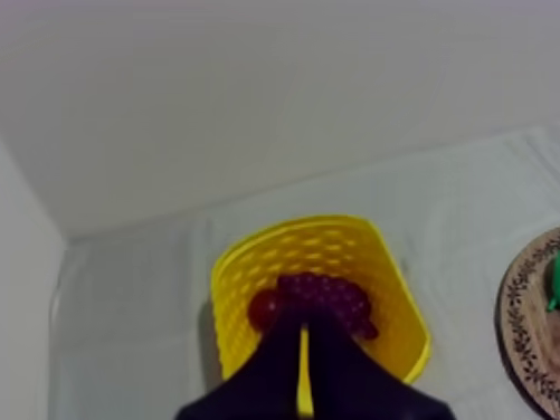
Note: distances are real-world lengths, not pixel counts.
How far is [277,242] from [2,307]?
0.373 m

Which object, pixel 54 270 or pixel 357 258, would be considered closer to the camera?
pixel 357 258

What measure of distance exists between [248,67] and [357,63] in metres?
0.154

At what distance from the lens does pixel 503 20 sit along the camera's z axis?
1.839ft

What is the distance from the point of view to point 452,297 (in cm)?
50.2

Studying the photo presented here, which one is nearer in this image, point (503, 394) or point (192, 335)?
point (503, 394)

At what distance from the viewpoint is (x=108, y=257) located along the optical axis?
676 mm

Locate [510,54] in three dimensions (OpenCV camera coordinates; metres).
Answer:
(0.373, -0.256, 0.600)

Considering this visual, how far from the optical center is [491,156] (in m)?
0.666

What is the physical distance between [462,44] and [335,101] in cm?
21.8

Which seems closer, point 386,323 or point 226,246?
point 386,323

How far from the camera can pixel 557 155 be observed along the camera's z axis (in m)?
0.637

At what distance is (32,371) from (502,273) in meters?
0.646

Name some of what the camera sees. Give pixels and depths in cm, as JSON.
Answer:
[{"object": "small red fruit", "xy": [264, 308], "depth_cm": 50.4}]

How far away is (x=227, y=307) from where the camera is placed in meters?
0.467

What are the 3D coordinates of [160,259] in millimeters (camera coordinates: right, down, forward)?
(-185, 76, 649)

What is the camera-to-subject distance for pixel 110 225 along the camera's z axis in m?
0.703

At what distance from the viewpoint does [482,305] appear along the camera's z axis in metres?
0.483
